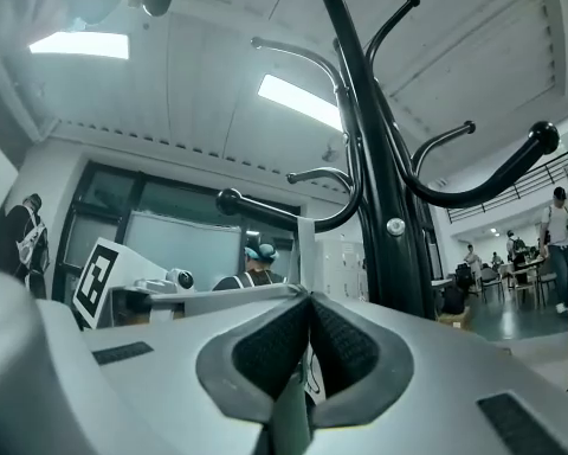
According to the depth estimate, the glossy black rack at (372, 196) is 0.4 ft from the camera.
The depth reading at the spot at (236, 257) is 9.1 ft.
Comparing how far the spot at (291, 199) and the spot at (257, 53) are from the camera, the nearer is the spot at (257, 53).
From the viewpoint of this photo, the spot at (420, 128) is 5.0 ft away.
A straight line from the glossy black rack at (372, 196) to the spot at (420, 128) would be 7.6 ft long.
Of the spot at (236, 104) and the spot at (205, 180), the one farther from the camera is the spot at (205, 180).
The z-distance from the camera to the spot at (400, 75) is 3.5 ft.
